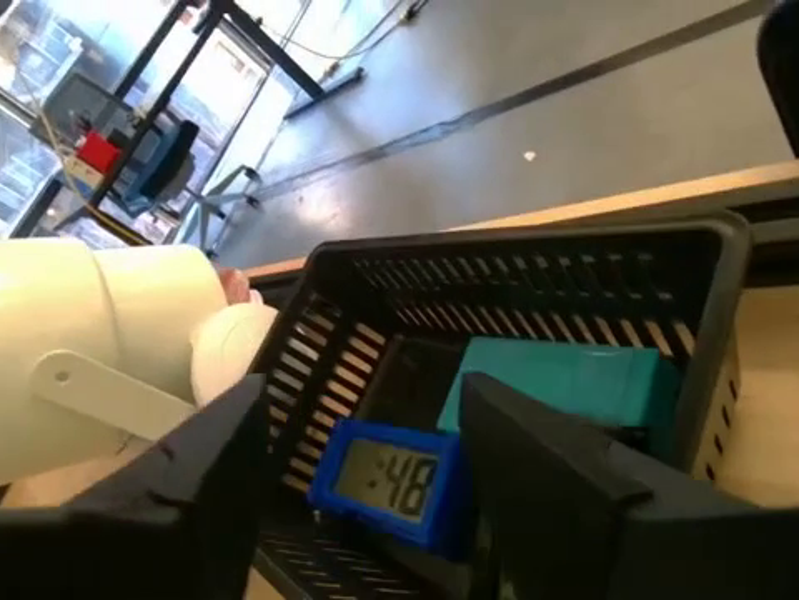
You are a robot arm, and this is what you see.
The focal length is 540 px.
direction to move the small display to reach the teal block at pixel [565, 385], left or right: right
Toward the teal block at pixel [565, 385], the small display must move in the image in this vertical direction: up.
